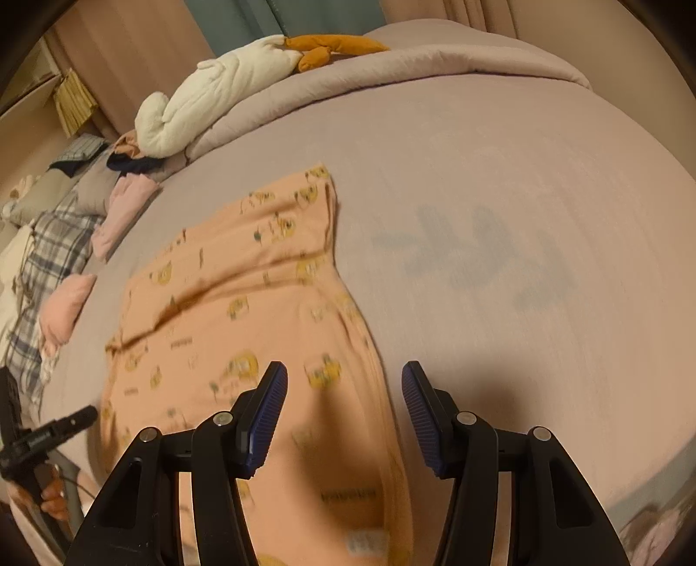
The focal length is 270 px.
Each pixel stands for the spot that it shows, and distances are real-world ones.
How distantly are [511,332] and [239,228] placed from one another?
0.877 feet

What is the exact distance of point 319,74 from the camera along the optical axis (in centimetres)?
43.5

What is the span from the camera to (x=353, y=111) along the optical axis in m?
0.388

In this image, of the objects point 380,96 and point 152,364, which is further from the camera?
point 380,96

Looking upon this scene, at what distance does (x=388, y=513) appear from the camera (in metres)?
0.106

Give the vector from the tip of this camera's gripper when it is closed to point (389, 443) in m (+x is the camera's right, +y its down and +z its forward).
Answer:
(0.021, 0.042, 0.001)

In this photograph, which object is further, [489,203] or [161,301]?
[161,301]

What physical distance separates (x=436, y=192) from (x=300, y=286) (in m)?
0.144

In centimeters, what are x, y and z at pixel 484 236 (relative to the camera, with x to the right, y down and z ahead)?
(10.2, -4.6, 18.0)

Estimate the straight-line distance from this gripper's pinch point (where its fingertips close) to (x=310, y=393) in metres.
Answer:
0.044

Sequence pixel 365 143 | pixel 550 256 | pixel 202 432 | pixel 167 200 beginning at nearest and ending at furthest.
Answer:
1. pixel 202 432
2. pixel 550 256
3. pixel 365 143
4. pixel 167 200

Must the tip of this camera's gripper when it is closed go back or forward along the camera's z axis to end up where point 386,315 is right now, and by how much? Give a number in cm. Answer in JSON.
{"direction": "forward", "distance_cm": 4.4}

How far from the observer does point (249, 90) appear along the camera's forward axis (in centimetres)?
51.2

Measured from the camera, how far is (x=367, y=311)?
0.588 feet

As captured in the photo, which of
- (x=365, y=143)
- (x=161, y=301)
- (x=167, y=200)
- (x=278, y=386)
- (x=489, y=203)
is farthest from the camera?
(x=167, y=200)

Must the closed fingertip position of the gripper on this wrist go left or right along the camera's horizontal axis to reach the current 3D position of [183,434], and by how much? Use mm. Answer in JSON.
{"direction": "left", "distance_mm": 57}

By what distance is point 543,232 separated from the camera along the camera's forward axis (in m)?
0.164

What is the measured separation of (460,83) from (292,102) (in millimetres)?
356

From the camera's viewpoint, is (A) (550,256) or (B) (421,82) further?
(B) (421,82)

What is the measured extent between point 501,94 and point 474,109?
104mm

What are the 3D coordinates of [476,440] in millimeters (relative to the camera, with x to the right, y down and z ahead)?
(37, 42, 65)

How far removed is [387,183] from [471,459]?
9.56 inches

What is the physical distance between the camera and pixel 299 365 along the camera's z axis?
0.170 meters

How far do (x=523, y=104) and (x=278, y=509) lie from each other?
0.558 meters

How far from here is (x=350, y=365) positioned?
0.525 ft

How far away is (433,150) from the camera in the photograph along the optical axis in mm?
256

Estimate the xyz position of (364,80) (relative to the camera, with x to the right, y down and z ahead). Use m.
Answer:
(0.033, -0.455, 0.427)
